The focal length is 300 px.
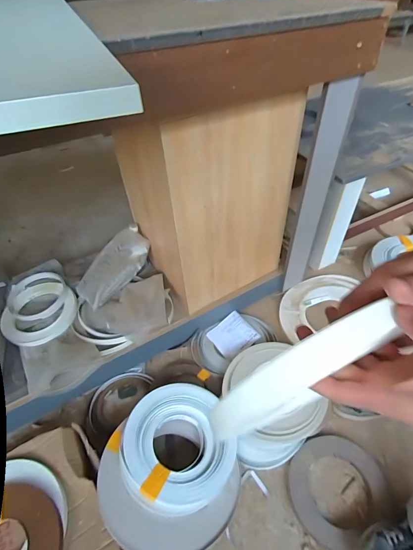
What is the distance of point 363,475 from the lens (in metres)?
0.785

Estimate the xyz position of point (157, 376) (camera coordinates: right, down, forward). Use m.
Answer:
(-0.159, 0.337, 1.003)

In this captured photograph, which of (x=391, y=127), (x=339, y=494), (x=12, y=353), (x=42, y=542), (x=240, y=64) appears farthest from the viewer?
(x=391, y=127)

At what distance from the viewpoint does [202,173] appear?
698mm

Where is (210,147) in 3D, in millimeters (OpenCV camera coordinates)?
(10, -283, 681)

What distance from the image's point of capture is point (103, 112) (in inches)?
8.59

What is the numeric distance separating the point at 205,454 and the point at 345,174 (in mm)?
900

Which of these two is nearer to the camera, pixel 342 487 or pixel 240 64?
pixel 240 64

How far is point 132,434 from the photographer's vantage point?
77.1 cm

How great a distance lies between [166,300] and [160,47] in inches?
27.66

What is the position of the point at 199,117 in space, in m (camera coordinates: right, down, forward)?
(-0.013, -0.323, 0.633)

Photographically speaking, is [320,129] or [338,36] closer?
[338,36]

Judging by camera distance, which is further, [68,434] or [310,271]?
[310,271]

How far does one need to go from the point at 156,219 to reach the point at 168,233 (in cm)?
6.0

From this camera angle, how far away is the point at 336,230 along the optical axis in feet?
4.034

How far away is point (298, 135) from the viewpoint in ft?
2.703

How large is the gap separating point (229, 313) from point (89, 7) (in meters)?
0.981

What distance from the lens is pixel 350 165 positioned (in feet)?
3.176

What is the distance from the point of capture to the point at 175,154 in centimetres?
64.6

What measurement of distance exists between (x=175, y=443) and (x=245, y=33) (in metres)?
0.939

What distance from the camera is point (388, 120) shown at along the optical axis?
1216 millimetres

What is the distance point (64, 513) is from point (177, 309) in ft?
1.966

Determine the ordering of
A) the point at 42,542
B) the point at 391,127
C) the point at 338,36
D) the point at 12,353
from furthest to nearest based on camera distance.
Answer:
1. the point at 391,127
2. the point at 12,353
3. the point at 42,542
4. the point at 338,36
